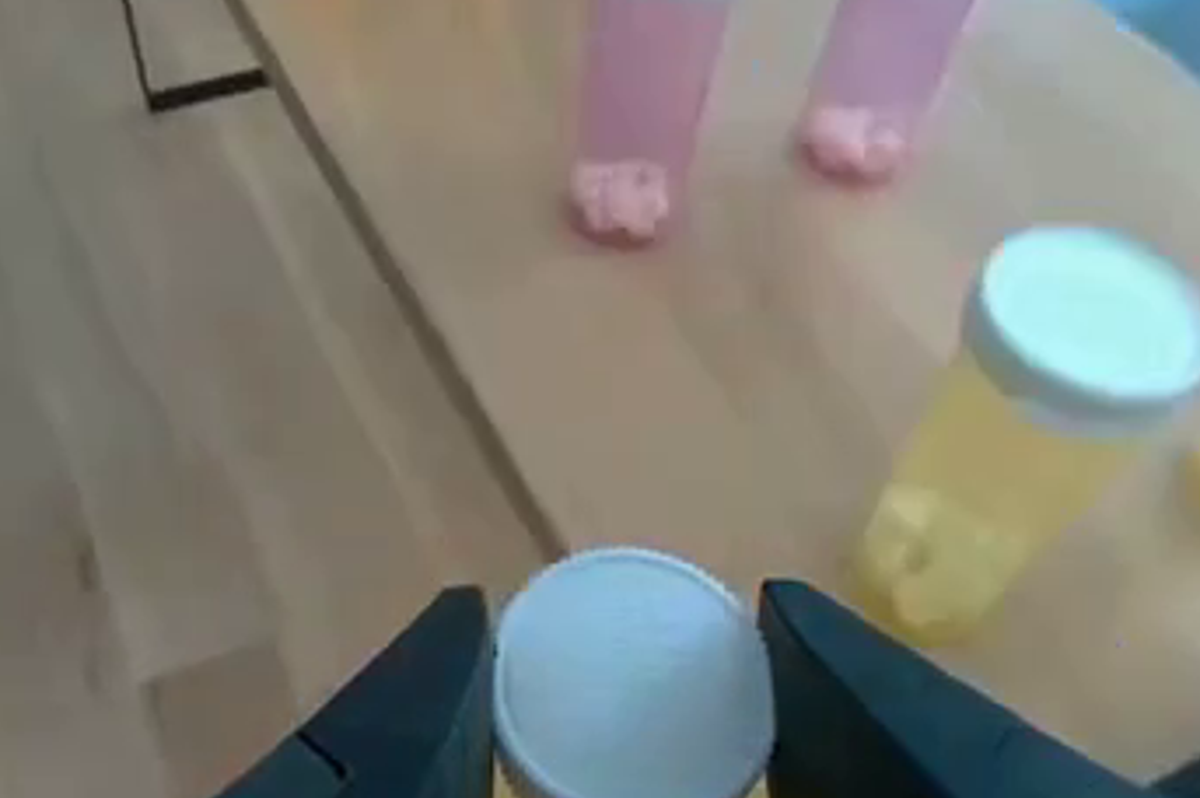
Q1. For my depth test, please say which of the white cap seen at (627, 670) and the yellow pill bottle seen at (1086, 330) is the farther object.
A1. the yellow pill bottle

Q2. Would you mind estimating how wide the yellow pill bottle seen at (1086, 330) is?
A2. around 2.4 cm

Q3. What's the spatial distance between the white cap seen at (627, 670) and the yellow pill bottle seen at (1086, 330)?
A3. around 7.1 cm

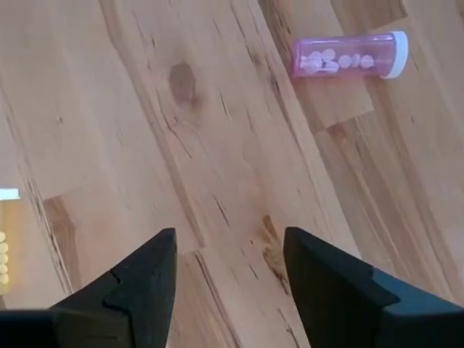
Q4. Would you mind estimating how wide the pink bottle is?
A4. around 2.4 cm

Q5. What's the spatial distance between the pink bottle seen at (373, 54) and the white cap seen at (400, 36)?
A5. around 1.9 cm

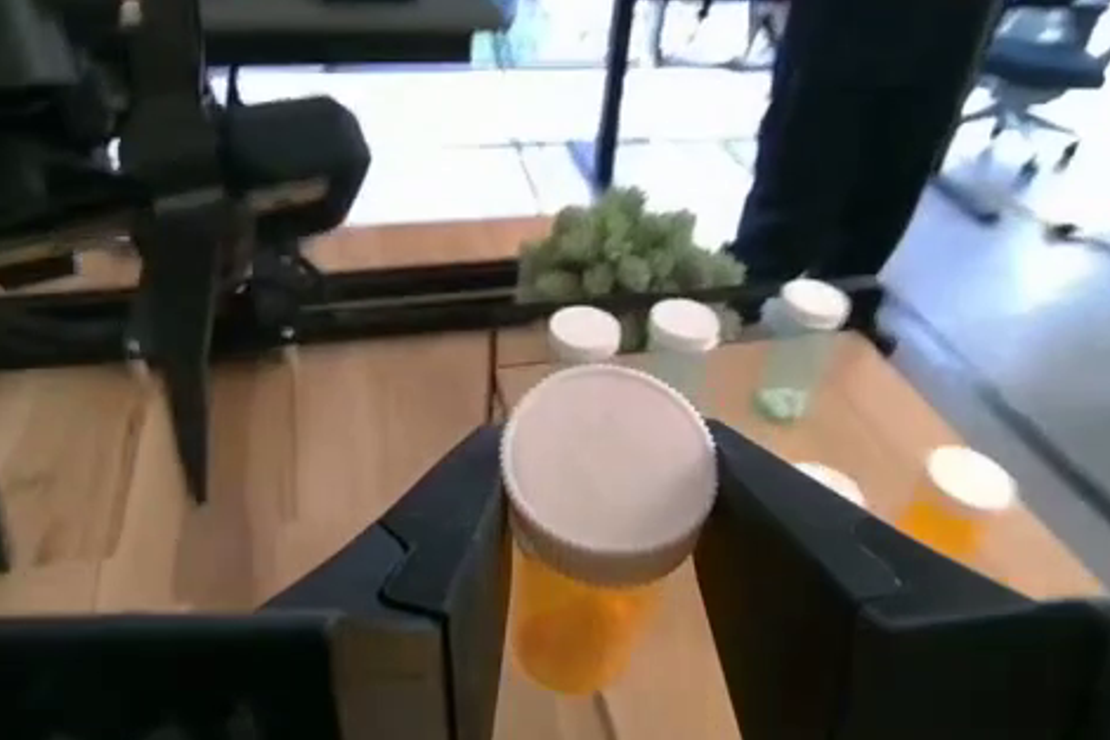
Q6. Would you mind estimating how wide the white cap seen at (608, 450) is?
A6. around 2.4 cm

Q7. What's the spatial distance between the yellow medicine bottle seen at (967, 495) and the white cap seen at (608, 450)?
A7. around 19.1 cm

